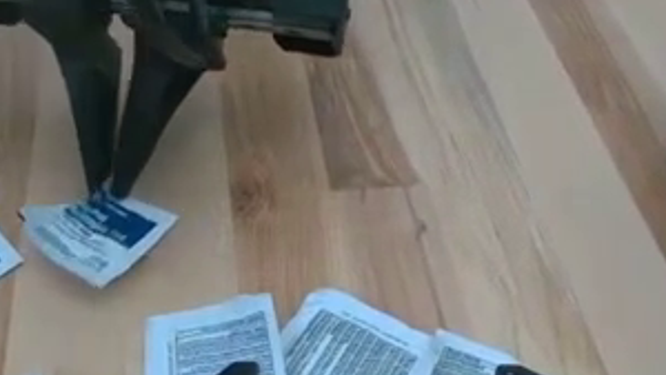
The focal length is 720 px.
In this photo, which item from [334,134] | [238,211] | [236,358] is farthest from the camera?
[334,134]

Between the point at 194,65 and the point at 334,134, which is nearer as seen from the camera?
the point at 194,65

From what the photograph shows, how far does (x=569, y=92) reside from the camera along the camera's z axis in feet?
1.204

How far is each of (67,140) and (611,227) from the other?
243mm

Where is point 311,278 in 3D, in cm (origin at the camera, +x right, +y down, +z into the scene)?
(-0.9, 3.6, 28.3)

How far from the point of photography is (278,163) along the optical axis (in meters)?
0.326

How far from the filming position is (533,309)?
0.278m

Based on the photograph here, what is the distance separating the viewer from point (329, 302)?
0.899 feet

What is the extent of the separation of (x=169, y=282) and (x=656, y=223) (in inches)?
8.10

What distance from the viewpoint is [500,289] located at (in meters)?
0.284

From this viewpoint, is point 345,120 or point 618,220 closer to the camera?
point 618,220

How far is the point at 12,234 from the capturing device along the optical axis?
29.2 cm

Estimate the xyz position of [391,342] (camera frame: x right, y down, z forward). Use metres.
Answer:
(0.022, 0.058, 0.263)

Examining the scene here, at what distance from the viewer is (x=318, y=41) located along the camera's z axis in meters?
0.312

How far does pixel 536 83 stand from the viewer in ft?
1.218

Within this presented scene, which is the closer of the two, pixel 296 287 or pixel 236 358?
pixel 236 358

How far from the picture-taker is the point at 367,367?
0.839ft

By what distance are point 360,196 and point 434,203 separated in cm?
3.2

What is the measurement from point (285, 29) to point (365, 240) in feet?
0.303

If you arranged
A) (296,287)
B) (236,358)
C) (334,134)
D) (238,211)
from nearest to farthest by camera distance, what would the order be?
1. (236,358)
2. (296,287)
3. (238,211)
4. (334,134)

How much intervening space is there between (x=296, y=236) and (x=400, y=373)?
7.5cm

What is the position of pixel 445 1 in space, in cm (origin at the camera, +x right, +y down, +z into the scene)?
(6.2, -10.2, 41.6)

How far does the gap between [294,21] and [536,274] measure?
14.1 centimetres
